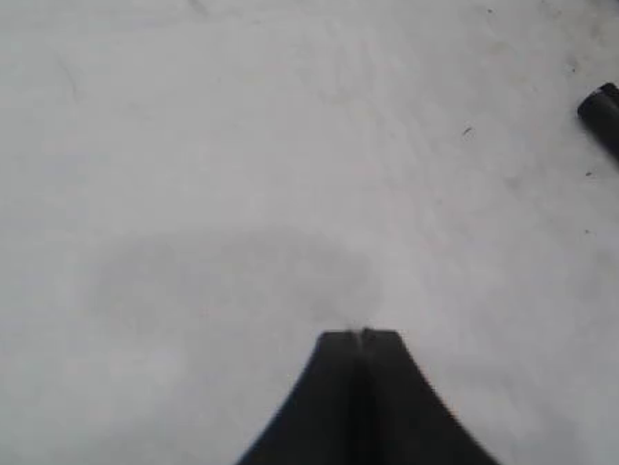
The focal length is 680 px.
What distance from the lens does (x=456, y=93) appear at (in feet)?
0.89

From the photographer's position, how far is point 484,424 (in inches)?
8.41

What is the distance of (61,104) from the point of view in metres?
0.25

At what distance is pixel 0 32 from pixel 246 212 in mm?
117

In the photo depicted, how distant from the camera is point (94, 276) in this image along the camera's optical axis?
22.2cm

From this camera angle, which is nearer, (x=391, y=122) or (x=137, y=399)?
(x=137, y=399)

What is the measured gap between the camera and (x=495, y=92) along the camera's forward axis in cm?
27.5

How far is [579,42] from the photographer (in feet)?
0.96

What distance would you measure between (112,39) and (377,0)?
0.11m

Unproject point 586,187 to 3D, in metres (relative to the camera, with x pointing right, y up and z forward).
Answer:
(0.107, 0.017, 0.258)

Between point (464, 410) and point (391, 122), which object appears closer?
point (464, 410)

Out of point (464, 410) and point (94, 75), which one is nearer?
point (464, 410)

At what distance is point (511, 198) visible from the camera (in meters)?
0.25

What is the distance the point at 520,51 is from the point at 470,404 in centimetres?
15.5

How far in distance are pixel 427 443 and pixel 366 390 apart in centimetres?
2.0

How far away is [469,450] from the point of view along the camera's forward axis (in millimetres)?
80

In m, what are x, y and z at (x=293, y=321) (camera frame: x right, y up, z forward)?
(-0.005, -0.028, 0.222)

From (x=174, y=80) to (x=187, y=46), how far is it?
0.02m

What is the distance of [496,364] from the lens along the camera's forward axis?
22.3cm

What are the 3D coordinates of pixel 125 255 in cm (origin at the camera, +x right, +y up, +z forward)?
(-5.9, -0.7, 22.6)

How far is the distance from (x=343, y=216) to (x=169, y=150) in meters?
0.07
